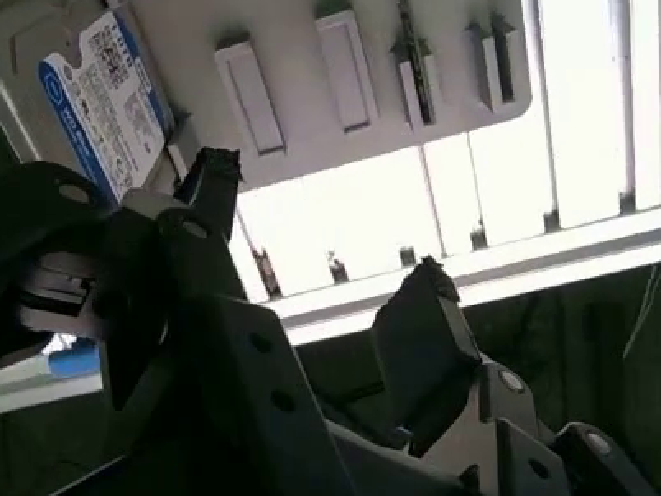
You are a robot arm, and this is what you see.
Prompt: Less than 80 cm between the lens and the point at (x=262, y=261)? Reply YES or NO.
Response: YES

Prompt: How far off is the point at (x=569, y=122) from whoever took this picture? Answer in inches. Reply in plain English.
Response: The estimated depth of the point at (x=569, y=122) from the camera is 13.4 in.

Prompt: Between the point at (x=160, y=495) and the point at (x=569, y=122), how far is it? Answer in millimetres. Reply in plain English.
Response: The real-world distance between the point at (x=569, y=122) and the point at (x=160, y=495) is approximately 317 mm.

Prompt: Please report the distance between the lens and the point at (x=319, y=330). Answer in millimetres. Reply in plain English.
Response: Seen from the camera, the point at (x=319, y=330) lies at a depth of 398 mm.

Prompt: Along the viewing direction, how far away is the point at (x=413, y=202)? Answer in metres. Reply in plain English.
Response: The distance between the lens and the point at (x=413, y=202) is 0.359 m.

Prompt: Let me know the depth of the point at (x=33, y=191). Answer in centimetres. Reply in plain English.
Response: In camera coordinates, the point at (x=33, y=191) has a depth of 9.5 cm.

